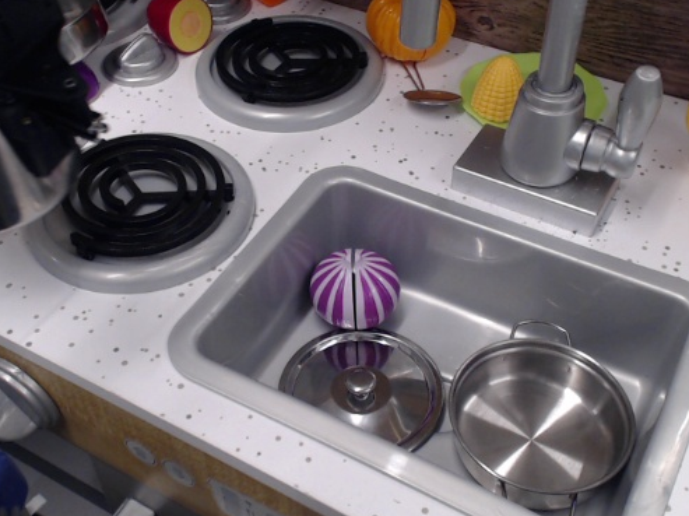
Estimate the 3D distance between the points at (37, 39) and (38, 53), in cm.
0.7
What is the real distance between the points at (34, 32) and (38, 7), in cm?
1.1
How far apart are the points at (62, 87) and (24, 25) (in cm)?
3.3
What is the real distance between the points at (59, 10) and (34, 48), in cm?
2.1
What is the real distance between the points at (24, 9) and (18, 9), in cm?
0.3
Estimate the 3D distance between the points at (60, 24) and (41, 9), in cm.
1.3
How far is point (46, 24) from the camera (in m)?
0.370
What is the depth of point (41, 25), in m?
0.367
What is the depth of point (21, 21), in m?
0.357
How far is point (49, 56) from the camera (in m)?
0.364
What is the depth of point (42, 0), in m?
0.363
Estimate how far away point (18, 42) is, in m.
0.360
